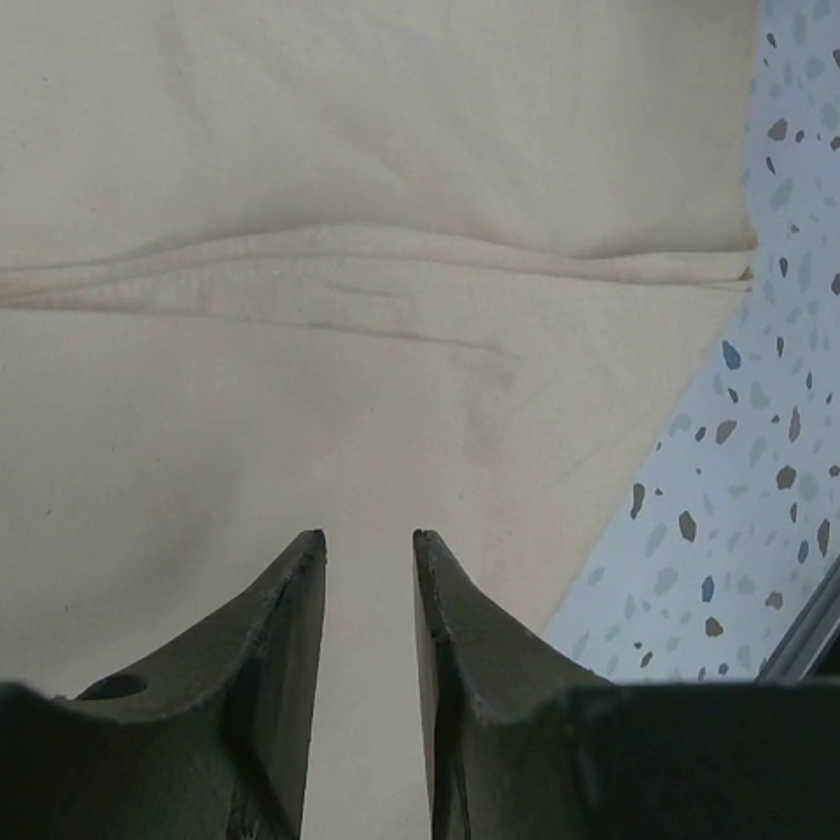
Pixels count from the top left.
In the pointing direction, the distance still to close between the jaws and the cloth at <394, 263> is 0.109 metres.
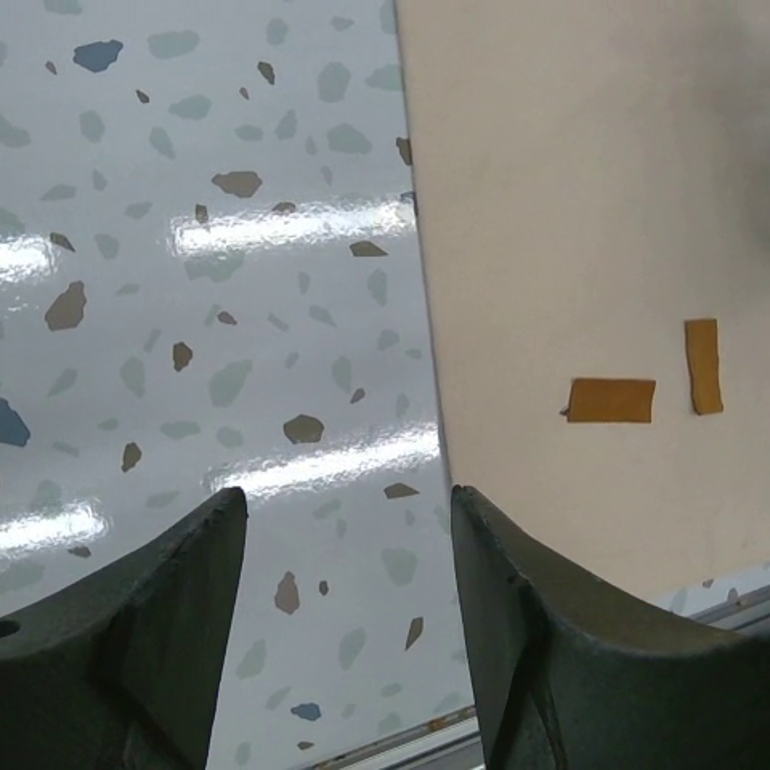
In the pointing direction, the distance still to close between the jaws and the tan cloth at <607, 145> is 0.236 metres.
